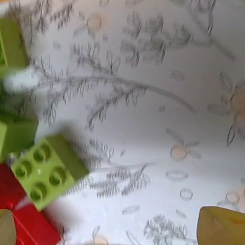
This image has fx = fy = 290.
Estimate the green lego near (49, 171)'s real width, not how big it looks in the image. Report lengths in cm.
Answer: Approximately 4 cm
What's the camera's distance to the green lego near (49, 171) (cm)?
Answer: Approximately 16 cm
